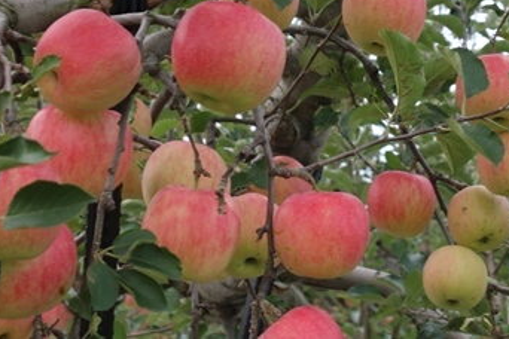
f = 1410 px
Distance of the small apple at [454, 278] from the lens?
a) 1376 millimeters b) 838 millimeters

a

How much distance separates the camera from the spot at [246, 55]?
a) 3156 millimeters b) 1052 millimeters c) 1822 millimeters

b

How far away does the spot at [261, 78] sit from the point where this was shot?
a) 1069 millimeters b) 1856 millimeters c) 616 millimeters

a

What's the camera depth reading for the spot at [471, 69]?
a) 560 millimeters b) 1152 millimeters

b

